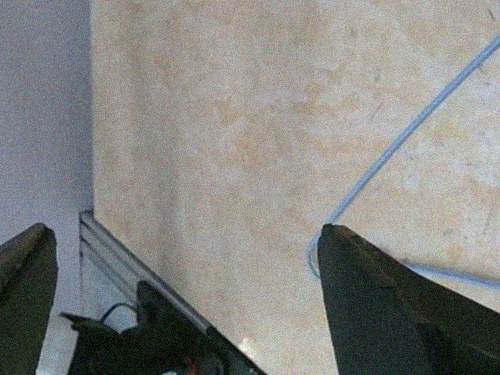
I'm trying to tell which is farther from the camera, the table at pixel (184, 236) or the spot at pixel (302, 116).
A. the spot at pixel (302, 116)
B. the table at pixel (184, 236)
B.
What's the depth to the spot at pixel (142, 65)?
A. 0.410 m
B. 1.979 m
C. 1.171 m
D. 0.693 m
D.
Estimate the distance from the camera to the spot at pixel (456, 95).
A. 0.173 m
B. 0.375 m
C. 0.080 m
B.
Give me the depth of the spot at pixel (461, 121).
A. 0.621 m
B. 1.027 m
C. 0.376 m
C.
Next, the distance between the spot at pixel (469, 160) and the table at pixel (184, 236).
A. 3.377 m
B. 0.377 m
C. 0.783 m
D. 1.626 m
B.
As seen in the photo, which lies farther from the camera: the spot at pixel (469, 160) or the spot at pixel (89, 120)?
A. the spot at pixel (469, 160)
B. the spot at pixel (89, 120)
B.
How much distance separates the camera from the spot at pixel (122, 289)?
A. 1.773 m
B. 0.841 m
B.
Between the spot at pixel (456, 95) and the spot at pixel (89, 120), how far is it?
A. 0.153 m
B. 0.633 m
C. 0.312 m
B.
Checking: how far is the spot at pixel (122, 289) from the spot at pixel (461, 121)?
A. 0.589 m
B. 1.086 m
A.
